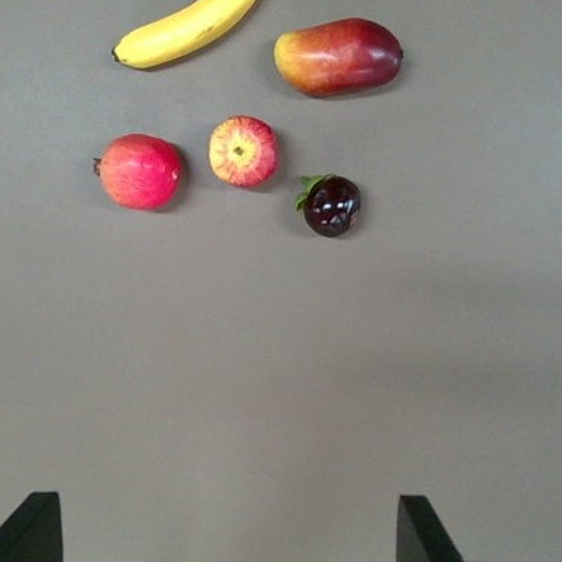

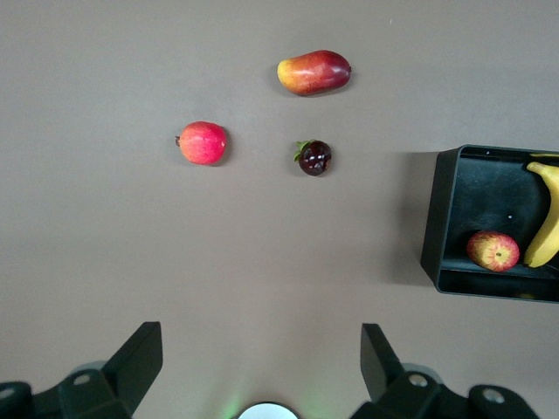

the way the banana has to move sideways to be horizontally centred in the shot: left.
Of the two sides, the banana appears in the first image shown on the left.
